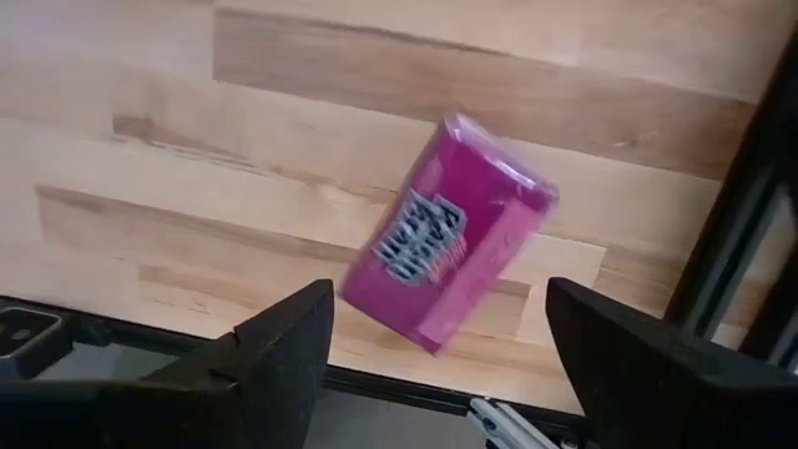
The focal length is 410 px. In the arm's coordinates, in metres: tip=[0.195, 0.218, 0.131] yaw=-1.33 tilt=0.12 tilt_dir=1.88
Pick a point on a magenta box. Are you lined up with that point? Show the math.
Magenta box: at (471, 205)
Going straight down, the gripper lands at: (447, 258)
Offset right in the image ≈ 0.007 m
Offset up in the image ≈ 0.017 m
Image right, in the arm's axes = (cos(yaw), sin(yaw)) = (cos(-1.33), sin(-1.33)) = (0.238, -0.971)
Image up, in the arm's axes = (-sin(yaw), cos(yaw)) = (0.971, 0.238)
Move = offset right * image right + offset up * image up = 0.007 * (0.238, -0.971) + 0.017 * (0.971, 0.238) = (0.018, -0.003) m
Goal = tip + move = (0.195, 0.218) + (0.018, -0.003) = (0.213, 0.215) m
Length of the move = sqrt(0.018^2 + (-0.003)^2) = 0.018 m
Lined up (within 0.02 m)? 0.018 < 0.02, so yes
